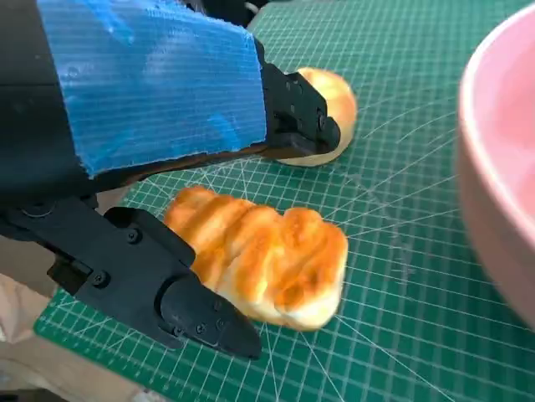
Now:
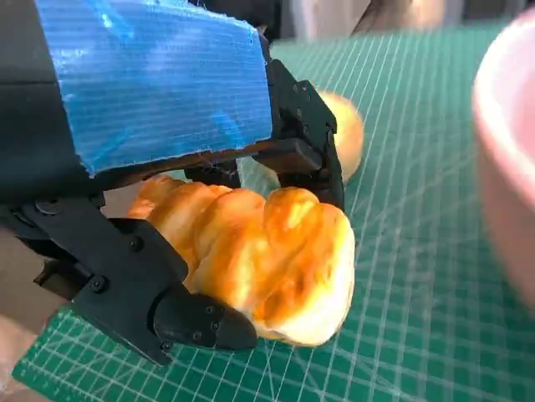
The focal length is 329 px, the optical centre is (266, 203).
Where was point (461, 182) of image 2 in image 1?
[446, 159]
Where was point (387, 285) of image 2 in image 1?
[370, 257]
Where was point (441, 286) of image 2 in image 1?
[418, 257]
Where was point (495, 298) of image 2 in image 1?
[463, 269]
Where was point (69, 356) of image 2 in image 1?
[84, 315]
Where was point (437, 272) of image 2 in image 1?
[416, 245]
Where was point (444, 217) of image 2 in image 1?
[426, 193]
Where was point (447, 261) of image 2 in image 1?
[426, 235]
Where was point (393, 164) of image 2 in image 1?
[383, 139]
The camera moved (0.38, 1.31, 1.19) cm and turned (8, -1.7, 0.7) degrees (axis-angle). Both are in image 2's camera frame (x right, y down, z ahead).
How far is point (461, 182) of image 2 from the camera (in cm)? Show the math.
In image 1: (446, 159)
Lens distortion: small
Without the rotation = (446, 159) rotated by (-8, 1.7, -0.7) degrees = (457, 203)
Shift in y = 203 − 182 = 21 px
Pixels from centre = 203 − 203 = 0 px
Depth = (focal length × move down − pixels from centre × move ahead) / shift = (329 × 1.31 − 0 × 1.19) / 21 = (430.99 − 0) / 21 = 430.99 / 21 = 20.5 cm
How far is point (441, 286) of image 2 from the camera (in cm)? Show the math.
In image 1: (418, 257)
Lens distortion: small
Without the rotation = (418, 257) rotated by (-8, 1.7, -0.7) degrees = (436, 305)
Shift in y = 305 − 286 = 19 px
Pixels from centre = 305 − 203 = 102 px
Depth = (focal length × move down − pixels from centre × move ahead) / shift = (329 × 1.31 − 102 × 1.19) / 19 = (430.99 − 121.38) / 19 = 309.61 / 19 = 16.3 cm
